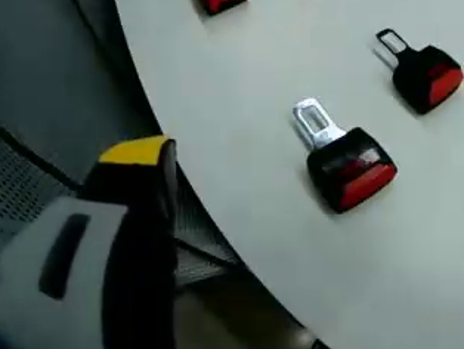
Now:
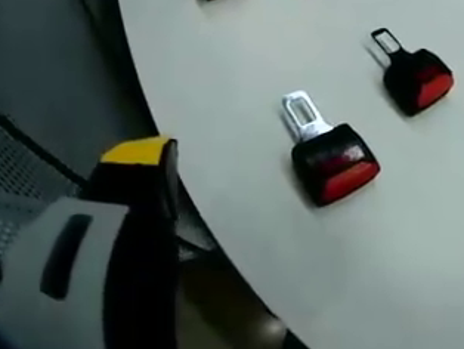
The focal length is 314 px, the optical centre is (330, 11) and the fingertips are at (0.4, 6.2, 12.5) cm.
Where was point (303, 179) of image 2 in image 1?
[321, 187]
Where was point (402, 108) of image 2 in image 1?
[414, 107]
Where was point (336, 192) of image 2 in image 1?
[354, 198]
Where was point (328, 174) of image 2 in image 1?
[345, 180]
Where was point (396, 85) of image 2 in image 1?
[406, 84]
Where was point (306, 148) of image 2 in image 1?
[321, 155]
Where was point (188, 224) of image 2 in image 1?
[209, 240]
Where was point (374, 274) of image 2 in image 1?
[397, 276]
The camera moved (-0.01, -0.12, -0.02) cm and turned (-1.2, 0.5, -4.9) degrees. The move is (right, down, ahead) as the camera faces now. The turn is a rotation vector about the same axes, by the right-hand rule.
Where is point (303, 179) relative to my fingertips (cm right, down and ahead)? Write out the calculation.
Same point in image 1: (321, 187)
Lens distortion: too large to triangulate
Estimated depth: about 19.5 cm
Right of the camera: about -1.9 cm
Down from the camera: about 11.7 cm
Offset = (right, down, depth) - fingertips = (-1.9, 11.7, 19.5) - (0.4, 6.2, 12.5) = (-2.3, 5.5, 7.0) cm
Is that point where the fingertips would close? no
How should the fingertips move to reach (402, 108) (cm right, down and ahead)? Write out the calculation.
Same point in image 1: (414, 107)
Lens distortion: small
Corrected for the turn = (414, 107) rotated by (1.2, -0.5, 4.9) degrees = (402, 106)
Shift in y = 106 - 108 = -2 px, too small to triangulate
Estimated depth: about 25.7 cm
Right of the camera: about 6.2 cm
Down from the camera: about 8.4 cm
Offset = (right, down, depth) - fingertips = (6.2, 8.4, 25.7) - (0.4, 6.2, 12.5) = (5.8, 2.2, 13.2) cm
Is that point where the fingertips would close? no
